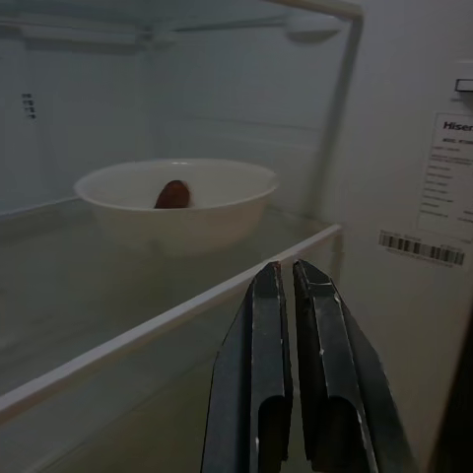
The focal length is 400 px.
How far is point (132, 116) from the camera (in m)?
0.458
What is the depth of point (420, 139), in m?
0.286
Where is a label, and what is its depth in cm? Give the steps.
Position in the image: (456, 174)
Edge pixels: (445, 234), (469, 116)
Span in the image = sqrt((469 - 445)^2 + (234 - 116)^2) = 120 px
Real span ≈ 8.8 cm
Depth = focal length * real span / span in the image = 400 * 8.8 / 120 = 29.3 cm
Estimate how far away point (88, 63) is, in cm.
40.5
